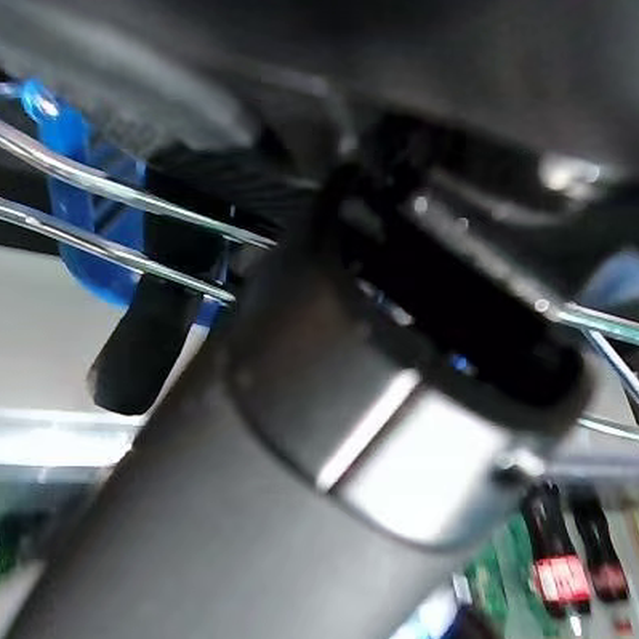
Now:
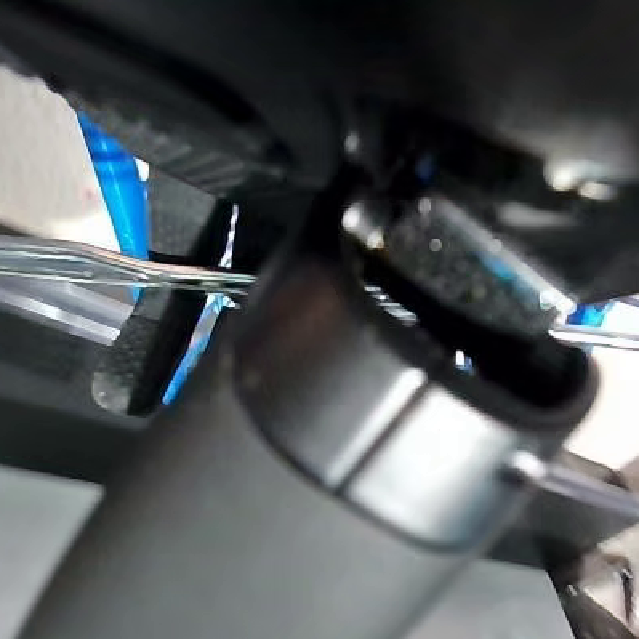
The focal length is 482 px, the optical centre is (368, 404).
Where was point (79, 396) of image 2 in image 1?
hidden
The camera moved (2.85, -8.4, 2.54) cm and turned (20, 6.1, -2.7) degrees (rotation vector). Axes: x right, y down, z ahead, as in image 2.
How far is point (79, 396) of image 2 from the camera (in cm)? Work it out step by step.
Match in image 1: hidden, so can't triangulate
Estimated depth: about 63.7 cm
